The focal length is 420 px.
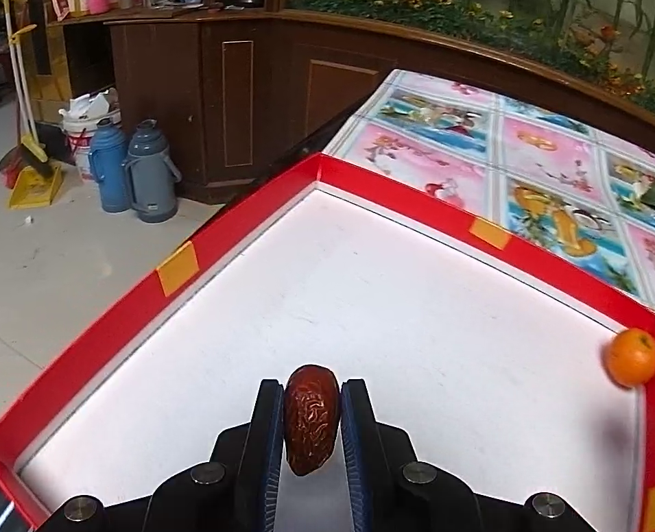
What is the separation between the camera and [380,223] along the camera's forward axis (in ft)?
0.996

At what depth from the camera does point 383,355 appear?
0.217 m

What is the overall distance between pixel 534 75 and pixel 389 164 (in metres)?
0.967

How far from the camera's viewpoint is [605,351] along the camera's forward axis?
0.774 feet

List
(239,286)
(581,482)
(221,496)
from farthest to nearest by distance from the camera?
1. (239,286)
2. (581,482)
3. (221,496)

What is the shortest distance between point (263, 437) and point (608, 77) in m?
1.403

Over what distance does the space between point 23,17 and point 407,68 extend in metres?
1.799

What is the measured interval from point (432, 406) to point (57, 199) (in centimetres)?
201.7

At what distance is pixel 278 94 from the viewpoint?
1.425 meters

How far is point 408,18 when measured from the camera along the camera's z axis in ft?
3.857

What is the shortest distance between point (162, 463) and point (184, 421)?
0.022 meters

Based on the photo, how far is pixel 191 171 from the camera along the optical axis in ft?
5.082

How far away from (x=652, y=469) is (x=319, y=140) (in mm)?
383

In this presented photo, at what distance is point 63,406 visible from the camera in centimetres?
16.1

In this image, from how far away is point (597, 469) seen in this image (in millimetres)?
174

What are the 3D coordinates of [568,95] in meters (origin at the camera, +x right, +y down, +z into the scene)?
(0.698, -0.502, 1.044)

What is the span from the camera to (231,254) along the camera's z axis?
25.5 cm

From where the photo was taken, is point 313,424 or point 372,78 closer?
point 313,424

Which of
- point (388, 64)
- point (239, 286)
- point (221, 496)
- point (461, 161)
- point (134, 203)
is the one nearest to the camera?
point (221, 496)

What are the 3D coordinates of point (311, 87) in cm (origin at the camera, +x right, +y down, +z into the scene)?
(-5.1, -60.4, 137.2)

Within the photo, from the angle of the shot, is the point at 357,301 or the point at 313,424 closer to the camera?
the point at 313,424

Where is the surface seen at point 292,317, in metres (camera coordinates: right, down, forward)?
(-0.019, 0.027, 0.229)

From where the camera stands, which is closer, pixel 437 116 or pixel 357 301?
pixel 357 301
